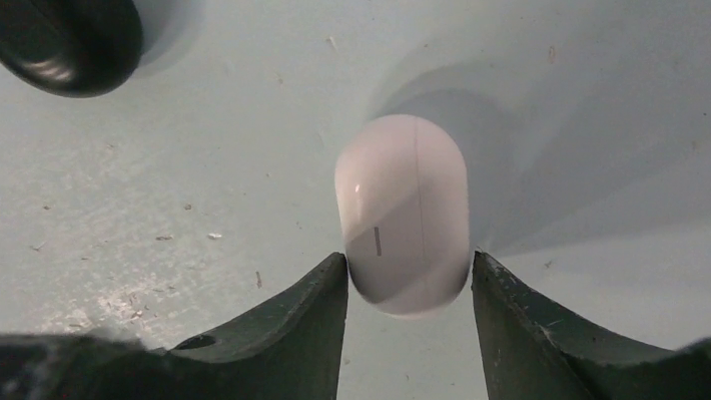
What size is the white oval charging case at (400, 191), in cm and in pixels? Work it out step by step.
Actual span: about 6.4 cm
Opposite edges: (398, 115), (406, 318)
Span in pixels = sqrt((406 - 398)^2 + (318 - 115)^2) = 203 px
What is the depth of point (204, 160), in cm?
14.4
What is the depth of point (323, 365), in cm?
10.5
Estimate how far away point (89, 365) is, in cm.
3.4
